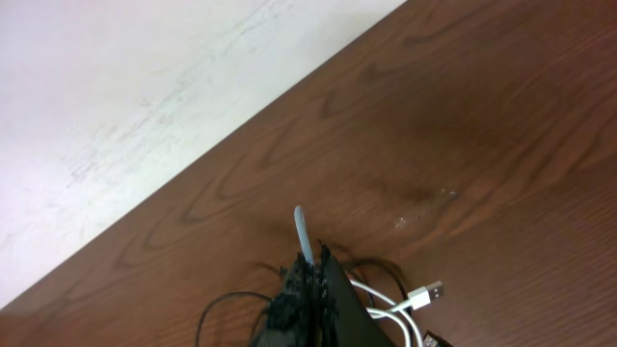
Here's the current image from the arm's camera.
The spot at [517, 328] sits 31.0 cm from the camera.
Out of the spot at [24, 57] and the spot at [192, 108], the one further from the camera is the spot at [192, 108].
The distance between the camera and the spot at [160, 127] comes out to 53.6 cm.
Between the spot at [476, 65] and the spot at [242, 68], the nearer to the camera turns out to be the spot at [476, 65].
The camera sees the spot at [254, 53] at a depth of 48.5 cm.
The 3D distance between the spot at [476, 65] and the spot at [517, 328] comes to 31.8 cm.
